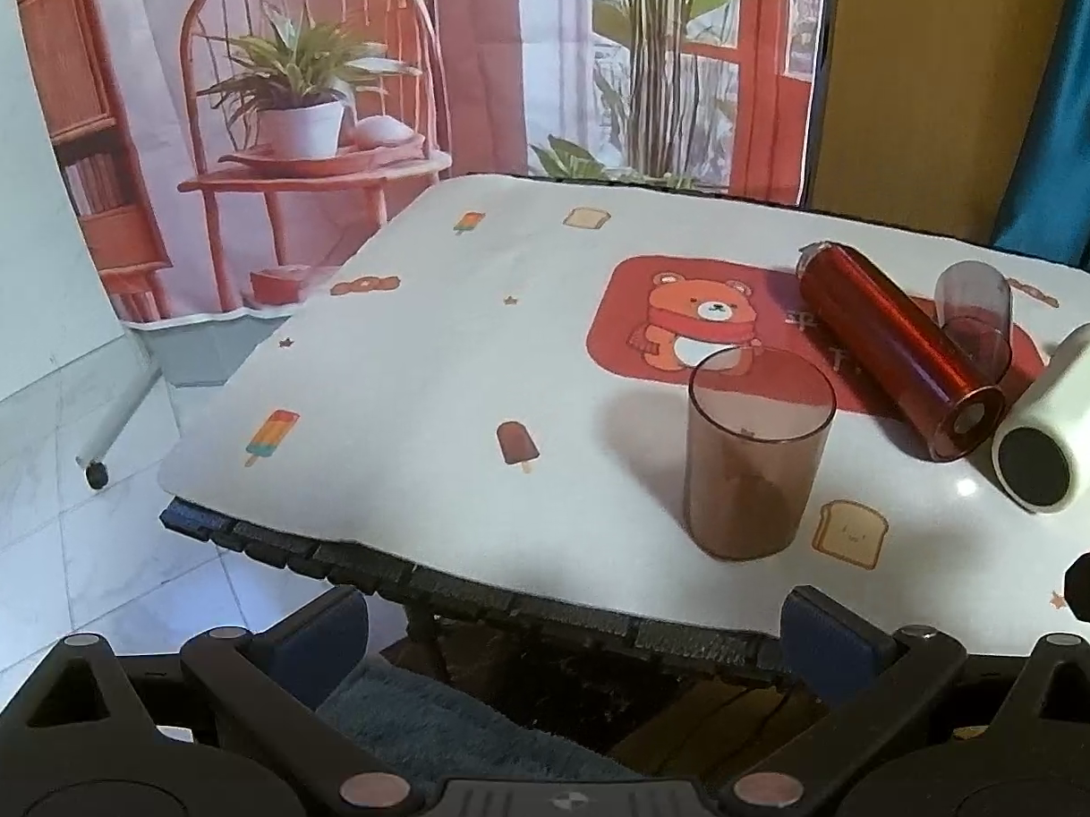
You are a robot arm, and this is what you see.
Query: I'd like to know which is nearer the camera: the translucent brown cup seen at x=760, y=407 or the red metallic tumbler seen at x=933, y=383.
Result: translucent brown cup
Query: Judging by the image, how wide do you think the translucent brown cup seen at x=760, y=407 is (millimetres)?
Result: 59
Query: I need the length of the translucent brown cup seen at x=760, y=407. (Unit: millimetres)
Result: 103
